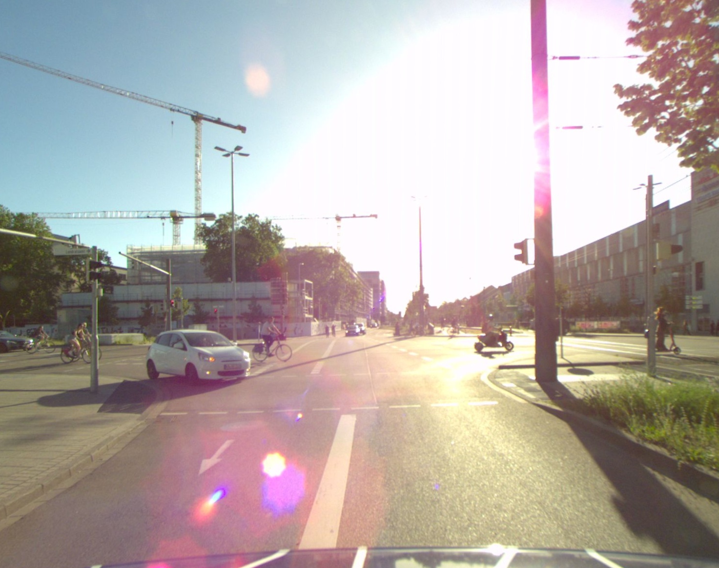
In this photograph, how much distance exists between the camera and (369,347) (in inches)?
1065

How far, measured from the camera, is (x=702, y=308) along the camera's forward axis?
52667mm

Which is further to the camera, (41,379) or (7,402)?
(41,379)

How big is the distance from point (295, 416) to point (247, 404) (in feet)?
6.31

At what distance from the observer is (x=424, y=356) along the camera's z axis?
19.3 metres

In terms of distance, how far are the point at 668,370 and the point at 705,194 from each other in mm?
58767

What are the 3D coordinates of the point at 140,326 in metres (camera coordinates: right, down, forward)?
(-35.06, 6.97, 71.05)

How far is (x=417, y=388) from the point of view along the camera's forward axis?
10.5 metres

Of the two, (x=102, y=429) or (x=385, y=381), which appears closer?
(x=102, y=429)

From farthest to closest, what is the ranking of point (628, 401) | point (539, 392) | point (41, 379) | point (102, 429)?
point (41, 379), point (539, 392), point (102, 429), point (628, 401)

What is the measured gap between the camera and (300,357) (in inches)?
822

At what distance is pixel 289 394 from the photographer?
33.8ft

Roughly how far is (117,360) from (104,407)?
43.5 feet

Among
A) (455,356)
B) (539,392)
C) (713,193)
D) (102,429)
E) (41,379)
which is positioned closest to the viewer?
(102,429)

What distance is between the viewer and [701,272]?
57.5 m

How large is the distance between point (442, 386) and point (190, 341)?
836cm

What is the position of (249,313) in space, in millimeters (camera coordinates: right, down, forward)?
(-16343, 4623, 66194)

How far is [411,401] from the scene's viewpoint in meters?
8.81

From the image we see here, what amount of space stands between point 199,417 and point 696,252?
2711 inches

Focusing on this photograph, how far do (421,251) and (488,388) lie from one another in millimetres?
37834

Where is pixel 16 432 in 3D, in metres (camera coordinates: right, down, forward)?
(-5.61, 2.45, 7.12)

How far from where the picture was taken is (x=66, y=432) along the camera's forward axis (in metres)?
7.10

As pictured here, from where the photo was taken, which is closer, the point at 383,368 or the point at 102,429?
the point at 102,429
